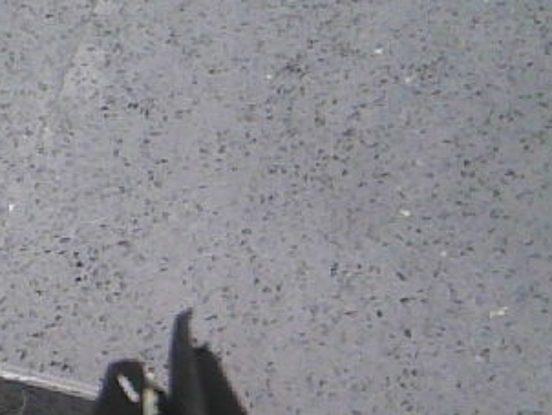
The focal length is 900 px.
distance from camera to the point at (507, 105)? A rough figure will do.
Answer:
35 cm
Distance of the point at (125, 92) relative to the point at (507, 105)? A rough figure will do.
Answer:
14 cm
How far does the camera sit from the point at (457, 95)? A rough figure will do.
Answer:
35 cm
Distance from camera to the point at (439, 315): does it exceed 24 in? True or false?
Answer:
false
